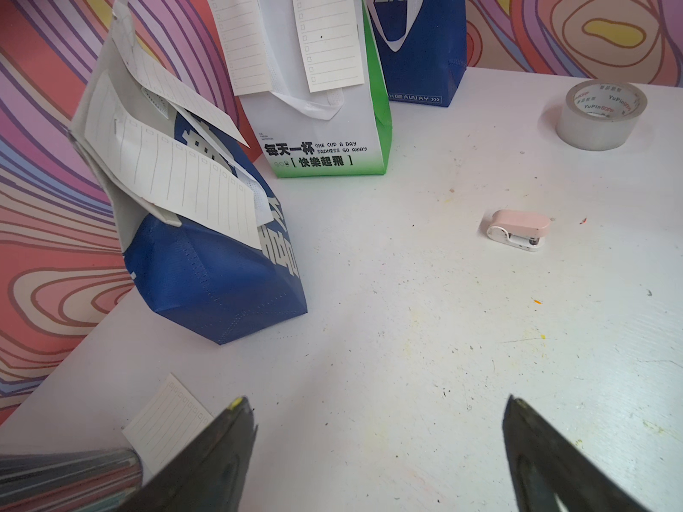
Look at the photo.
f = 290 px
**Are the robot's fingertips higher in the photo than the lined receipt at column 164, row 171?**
no

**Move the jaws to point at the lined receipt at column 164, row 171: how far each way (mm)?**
147 mm left, 45 mm up

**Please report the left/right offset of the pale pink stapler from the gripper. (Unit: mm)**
175 mm right

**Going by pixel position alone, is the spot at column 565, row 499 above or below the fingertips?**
below

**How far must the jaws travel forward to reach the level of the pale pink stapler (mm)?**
257 mm

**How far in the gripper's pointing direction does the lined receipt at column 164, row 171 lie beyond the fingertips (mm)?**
140 mm

